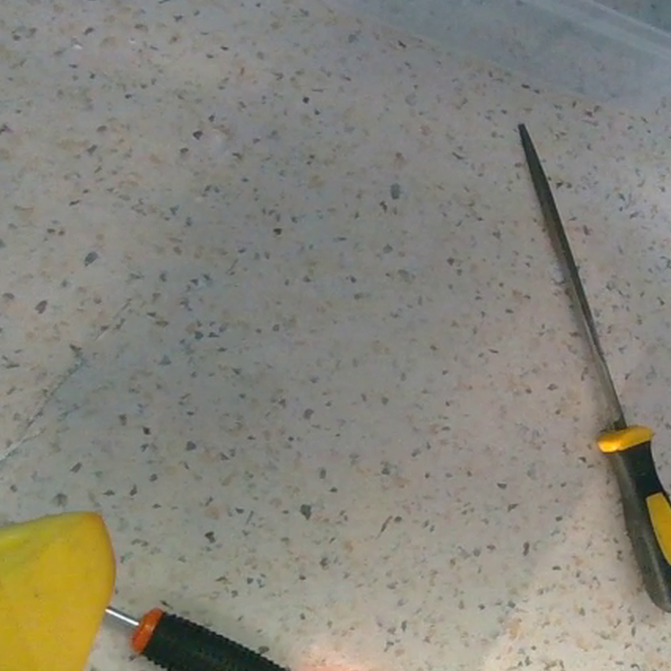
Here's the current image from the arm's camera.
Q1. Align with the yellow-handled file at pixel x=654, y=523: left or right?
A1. Easy: right.

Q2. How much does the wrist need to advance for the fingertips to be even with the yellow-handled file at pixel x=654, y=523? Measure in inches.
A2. The yellow-handled file at pixel x=654, y=523: 3.2 in.

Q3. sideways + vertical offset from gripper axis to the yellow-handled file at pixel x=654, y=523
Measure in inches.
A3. To line the gripper up with the yellow-handled file at pixel x=654, y=523 in its own frame, it should move 3.1 in right and 2.9 in down.

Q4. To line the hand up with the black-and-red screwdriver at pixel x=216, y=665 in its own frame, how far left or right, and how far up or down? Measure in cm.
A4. It's 5.2 cm left and 8.0 cm down in the gripper's frame.

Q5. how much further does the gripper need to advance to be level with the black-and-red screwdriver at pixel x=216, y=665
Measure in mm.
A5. About 34 mm.

